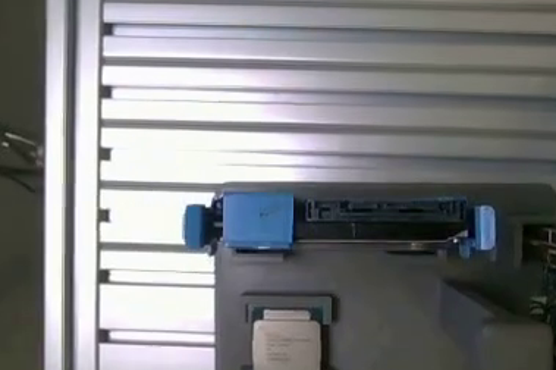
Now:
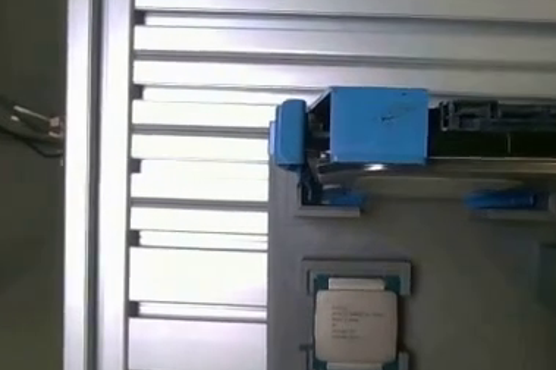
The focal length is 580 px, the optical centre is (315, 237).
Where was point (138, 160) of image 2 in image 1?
[107, 211]
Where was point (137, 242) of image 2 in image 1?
[106, 280]
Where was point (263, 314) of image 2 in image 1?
[213, 340]
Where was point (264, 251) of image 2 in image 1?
[213, 287]
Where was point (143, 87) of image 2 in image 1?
[110, 150]
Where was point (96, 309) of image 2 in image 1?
[71, 337]
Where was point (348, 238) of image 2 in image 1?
[281, 276]
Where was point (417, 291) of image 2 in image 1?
[338, 320]
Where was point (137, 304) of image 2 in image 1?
[107, 332]
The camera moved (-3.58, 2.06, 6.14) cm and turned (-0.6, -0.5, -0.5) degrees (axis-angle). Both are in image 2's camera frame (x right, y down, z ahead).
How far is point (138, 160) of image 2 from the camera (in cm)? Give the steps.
Match in image 1: (107, 211)
Lens distortion: small
Without the rotation = (107, 211) rotated by (0.6, 0.5, 0.5) degrees = (113, 203)
Shift in y = 203 − 160 = 43 px
Pixels from centre = 203 − 237 = -34 px
Depth = (focal length × move down − pixels from centre × move ahead) ÷ shift = (580 × 2.06 − (-34) × 6.14) ÷ 43 = (1194.8 − (-208.76)) ÷ 43 = 1403.56 ÷ 43 = 32.6 cm
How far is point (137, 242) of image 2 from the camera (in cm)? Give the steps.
Match in image 1: (106, 280)
Lens distortion: small
Without the rotation = (106, 280) rotated by (0.6, 0.5, 0.5) degrees = (112, 272)
Shift in y = 272 − 242 = 30 px
Pixels from centre = 272 − 237 = 35 px
Depth = (focal length × move down − pixels from centre × move ahead) ÷ shift = (580 × 2.06 − 35 × 6.14) ÷ 30 = (1194.8 − 214.9) ÷ 30 = 979.9 ÷ 30 = 32.7 cm
